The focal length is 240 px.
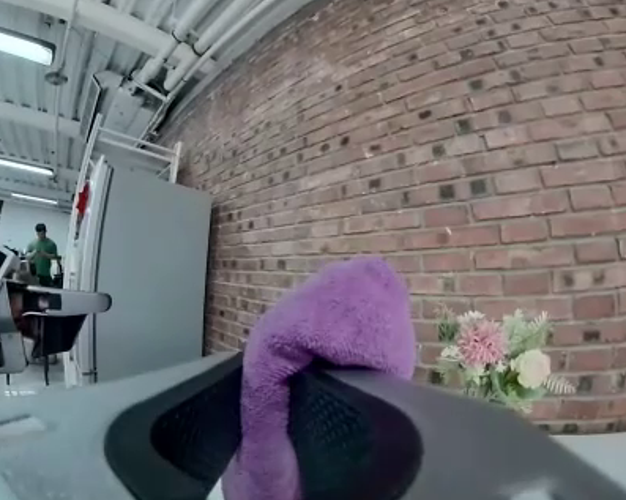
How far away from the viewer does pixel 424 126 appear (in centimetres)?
63.3

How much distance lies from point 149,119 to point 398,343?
2700 millimetres

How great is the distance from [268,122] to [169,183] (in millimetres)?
550

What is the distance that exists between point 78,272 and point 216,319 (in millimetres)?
670

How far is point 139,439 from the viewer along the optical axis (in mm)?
38

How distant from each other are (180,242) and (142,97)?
1696 mm

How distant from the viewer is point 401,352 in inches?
3.81

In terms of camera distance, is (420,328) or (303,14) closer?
(420,328)

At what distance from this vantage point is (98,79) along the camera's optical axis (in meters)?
1.229

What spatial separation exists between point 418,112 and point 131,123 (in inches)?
103.46

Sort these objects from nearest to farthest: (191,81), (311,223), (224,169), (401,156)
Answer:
(401,156)
(311,223)
(224,169)
(191,81)

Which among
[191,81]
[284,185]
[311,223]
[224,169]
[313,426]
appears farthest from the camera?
[191,81]

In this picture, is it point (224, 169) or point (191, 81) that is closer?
point (224, 169)

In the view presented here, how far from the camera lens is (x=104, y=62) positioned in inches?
49.99

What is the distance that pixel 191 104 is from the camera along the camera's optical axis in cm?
163.2

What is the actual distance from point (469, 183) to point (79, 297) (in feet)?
2.622

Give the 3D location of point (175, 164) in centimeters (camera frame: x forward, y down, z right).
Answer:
(142.5, -60.0, -94.9)

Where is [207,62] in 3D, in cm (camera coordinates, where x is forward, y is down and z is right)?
(142.2, -148.1, -77.4)

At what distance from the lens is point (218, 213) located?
1.183m

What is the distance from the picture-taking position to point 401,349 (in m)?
0.097

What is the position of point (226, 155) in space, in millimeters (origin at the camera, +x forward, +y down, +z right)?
(1203, -531, -473)

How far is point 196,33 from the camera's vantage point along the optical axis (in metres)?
1.063

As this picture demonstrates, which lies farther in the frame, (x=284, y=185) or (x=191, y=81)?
(x=191, y=81)
